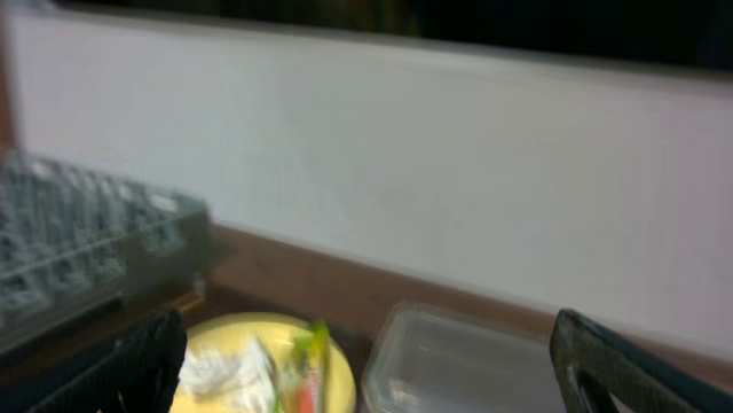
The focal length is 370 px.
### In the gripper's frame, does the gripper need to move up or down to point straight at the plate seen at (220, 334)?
down

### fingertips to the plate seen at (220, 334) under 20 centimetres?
no

